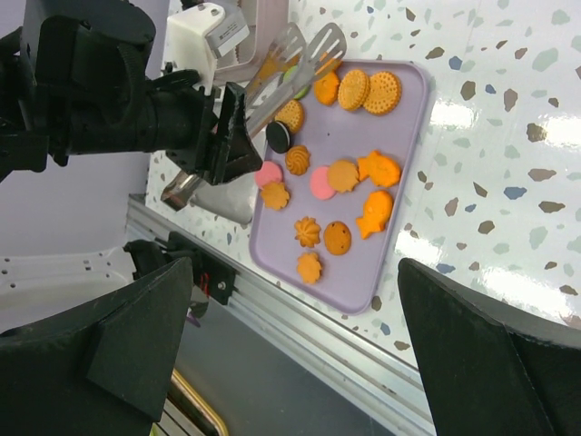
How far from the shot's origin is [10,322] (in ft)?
2.400

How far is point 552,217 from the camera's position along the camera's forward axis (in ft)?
1.050

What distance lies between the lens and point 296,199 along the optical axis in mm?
507

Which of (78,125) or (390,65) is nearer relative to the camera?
(78,125)

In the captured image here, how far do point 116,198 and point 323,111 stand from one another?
566 millimetres

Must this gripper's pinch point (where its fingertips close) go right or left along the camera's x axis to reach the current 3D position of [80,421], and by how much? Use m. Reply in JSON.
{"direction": "left", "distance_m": 0.044}

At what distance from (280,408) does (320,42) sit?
0.523 meters

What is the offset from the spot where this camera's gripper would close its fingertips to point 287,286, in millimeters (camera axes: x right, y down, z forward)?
(-14, 75, 381)

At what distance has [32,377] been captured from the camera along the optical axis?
0.197 feet

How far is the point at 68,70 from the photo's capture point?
0.755 ft

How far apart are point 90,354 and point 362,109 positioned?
0.413 meters

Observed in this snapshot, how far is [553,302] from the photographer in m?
0.323

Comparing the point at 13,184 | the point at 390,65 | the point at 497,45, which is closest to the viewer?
the point at 497,45

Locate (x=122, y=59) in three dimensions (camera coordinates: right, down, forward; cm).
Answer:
(-11.5, -10.7, 23.1)

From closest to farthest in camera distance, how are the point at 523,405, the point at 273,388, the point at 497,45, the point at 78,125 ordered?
the point at 523,405 < the point at 78,125 < the point at 497,45 < the point at 273,388

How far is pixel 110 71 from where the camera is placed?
235 millimetres

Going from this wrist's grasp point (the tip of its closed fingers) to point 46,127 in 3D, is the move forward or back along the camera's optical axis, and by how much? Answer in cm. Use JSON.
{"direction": "forward", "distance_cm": 10.0}

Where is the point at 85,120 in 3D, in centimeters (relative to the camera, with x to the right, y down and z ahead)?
(-15.6, -7.6, 26.0)

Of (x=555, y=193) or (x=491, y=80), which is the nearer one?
(x=555, y=193)

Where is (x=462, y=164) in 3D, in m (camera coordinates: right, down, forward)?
(0.170, -0.061, 0.367)

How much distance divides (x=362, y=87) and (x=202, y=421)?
0.617 meters

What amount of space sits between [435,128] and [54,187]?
27.97 inches

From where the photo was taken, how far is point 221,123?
0.339 meters

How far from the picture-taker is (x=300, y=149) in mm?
487

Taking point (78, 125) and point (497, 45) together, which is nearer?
point (78, 125)

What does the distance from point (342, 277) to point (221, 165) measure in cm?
21.5

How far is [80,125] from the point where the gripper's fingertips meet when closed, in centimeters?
21.2
